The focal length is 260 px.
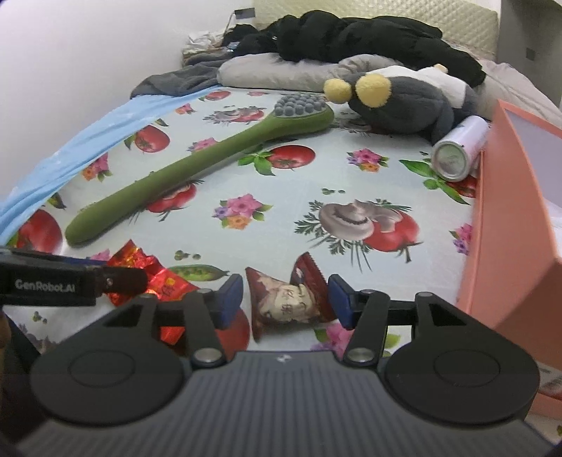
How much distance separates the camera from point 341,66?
1.813ft

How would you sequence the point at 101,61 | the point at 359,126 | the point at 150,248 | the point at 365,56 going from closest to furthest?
1. the point at 150,248
2. the point at 359,126
3. the point at 365,56
4. the point at 101,61

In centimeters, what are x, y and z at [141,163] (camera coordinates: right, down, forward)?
(-22.8, -8.8, 36.3)

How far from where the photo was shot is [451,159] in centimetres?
28.8

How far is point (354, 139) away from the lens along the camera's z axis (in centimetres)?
38.8

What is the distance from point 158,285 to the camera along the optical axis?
0.185 meters

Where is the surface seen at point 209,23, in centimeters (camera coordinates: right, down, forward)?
(-58.4, -150.7, 154.3)

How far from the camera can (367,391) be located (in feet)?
0.156

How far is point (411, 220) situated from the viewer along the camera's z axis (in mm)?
251

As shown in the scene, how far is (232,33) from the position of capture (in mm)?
1528

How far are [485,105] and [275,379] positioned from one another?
0.729 m

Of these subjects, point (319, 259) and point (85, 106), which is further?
point (85, 106)

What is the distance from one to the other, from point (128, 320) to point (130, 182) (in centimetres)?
31.9

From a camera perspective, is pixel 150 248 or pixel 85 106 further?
pixel 85 106

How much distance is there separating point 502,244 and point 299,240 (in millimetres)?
172

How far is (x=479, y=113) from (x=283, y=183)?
0.575 metres

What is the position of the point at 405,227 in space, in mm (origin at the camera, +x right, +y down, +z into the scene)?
(122, 9, 245)

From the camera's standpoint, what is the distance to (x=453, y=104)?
36.7 centimetres

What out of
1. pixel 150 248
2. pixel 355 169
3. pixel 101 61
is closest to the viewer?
pixel 150 248

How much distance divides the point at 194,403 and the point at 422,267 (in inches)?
8.45

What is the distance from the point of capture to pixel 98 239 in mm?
250

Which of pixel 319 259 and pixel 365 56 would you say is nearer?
pixel 319 259

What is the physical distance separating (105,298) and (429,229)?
32.4 centimetres
